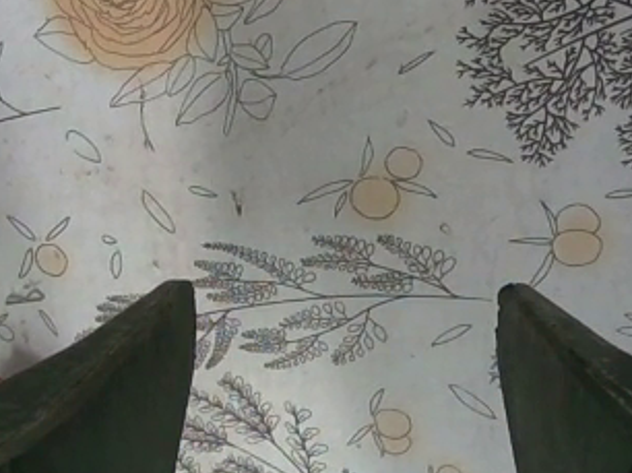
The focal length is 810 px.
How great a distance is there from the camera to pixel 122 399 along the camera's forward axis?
0.346 ft

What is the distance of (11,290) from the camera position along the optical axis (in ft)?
0.73

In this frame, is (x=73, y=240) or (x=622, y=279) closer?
(x=622, y=279)

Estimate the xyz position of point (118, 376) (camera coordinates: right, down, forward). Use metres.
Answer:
(-0.025, 0.018, 0.103)

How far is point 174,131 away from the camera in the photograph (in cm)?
19.7

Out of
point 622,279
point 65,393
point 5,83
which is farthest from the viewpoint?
point 5,83

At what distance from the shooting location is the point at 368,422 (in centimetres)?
21.0

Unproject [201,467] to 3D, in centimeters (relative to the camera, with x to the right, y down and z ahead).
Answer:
(-3.1, 6.4, 22.7)

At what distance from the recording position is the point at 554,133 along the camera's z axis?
0.18 meters

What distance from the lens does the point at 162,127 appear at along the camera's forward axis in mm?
197

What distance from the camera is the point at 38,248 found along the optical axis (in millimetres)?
217

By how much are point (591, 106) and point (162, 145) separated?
3.99 inches

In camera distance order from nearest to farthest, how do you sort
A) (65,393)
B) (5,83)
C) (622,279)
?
(65,393), (622,279), (5,83)

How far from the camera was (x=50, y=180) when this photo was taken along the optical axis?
21.0 cm

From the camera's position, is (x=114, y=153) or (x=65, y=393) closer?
(x=65, y=393)

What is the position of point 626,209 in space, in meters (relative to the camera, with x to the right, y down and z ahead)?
(0.069, -0.006, 0.178)

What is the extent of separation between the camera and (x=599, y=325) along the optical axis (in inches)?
7.38

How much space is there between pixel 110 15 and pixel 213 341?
0.09 meters

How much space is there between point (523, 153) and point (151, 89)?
8.9cm

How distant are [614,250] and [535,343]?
0.07 metres

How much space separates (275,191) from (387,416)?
65mm

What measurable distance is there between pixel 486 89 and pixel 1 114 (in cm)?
12.1
